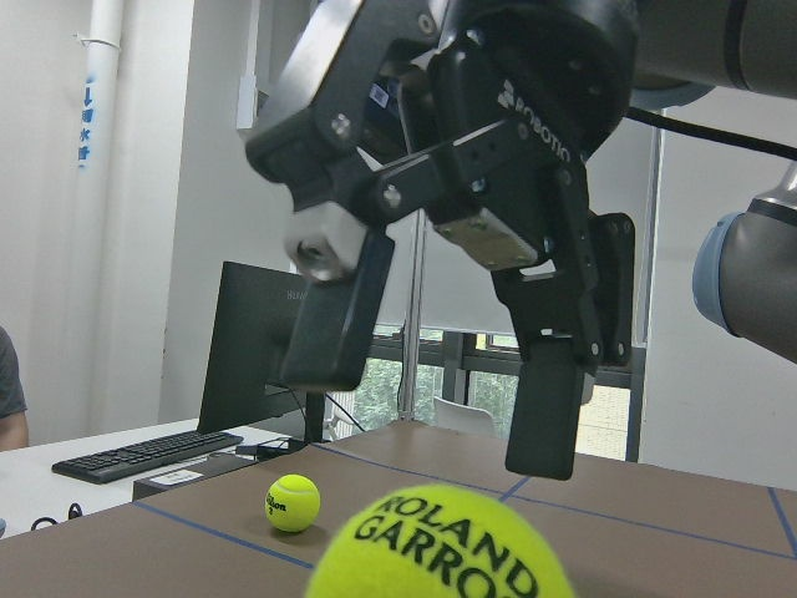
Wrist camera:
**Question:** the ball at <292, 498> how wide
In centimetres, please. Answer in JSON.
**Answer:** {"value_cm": 6.5}

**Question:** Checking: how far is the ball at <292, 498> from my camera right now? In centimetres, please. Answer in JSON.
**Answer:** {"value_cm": 70.7}

